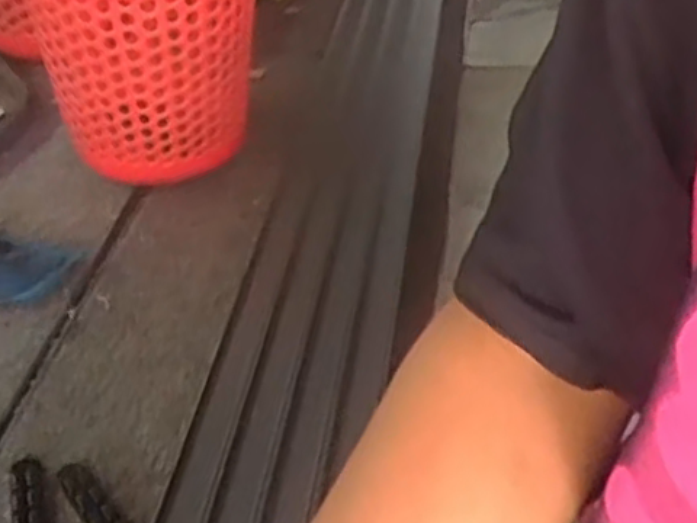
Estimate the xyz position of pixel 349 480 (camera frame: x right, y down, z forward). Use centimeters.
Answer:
(0.0, 8.7, 36.0)

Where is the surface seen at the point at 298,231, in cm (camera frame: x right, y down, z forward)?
(-3.9, -2.3, 69.5)

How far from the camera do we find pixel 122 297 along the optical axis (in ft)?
2.15

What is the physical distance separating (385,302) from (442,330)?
26.9 centimetres

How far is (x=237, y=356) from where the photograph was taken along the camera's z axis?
577 millimetres

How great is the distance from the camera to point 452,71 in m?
0.98

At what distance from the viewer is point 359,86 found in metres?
1.01

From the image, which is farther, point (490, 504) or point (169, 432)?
point (169, 432)

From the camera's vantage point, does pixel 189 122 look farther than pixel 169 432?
Yes

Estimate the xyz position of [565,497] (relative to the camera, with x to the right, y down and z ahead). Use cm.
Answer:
(8.4, 9.2, 35.4)

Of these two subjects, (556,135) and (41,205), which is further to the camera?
(41,205)

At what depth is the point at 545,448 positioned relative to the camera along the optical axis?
0.35 m

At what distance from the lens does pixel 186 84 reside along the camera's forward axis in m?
0.70

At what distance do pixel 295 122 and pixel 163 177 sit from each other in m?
0.21

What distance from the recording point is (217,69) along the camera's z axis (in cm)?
71.4

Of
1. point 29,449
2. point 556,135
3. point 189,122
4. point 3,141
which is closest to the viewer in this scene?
point 556,135

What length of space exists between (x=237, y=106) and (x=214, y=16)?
9.8 centimetres

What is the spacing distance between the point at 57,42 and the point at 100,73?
3.8cm

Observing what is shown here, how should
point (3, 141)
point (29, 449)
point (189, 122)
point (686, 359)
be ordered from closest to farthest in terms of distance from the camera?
point (686, 359), point (29, 449), point (189, 122), point (3, 141)

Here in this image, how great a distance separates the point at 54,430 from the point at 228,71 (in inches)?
12.68

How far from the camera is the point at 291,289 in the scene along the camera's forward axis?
0.63 m

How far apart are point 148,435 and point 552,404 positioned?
0.29 meters

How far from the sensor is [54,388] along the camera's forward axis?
58.6cm
